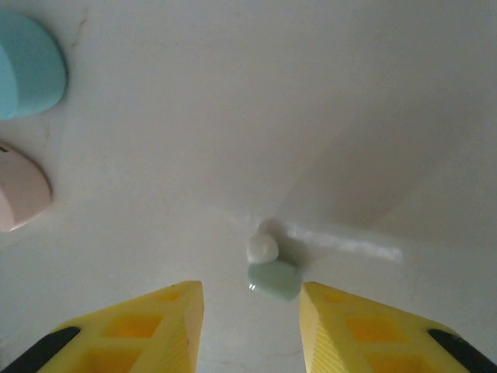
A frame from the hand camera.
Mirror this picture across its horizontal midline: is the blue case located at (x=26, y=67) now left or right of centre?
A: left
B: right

A

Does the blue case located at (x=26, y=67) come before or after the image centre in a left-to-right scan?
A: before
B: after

A

